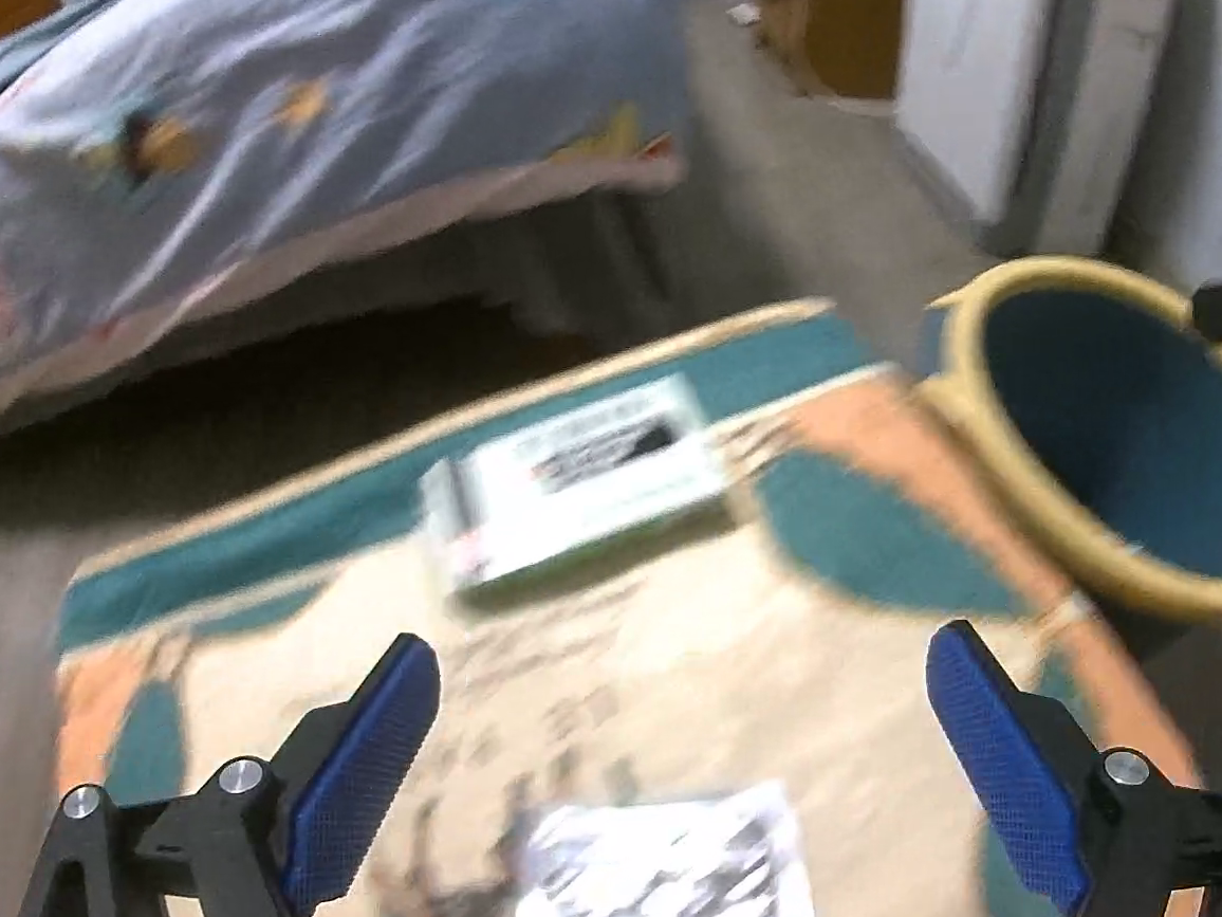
Should the flat white wrapper at pixel x=670, y=887 go down or up in the frame in order to reach the flat box at pixel x=578, y=490?
Answer: up
Which is it for the flat white wrapper at pixel x=670, y=887 to reach the flat box at pixel x=578, y=490: farther from the camera, or closer to it?
Answer: farther
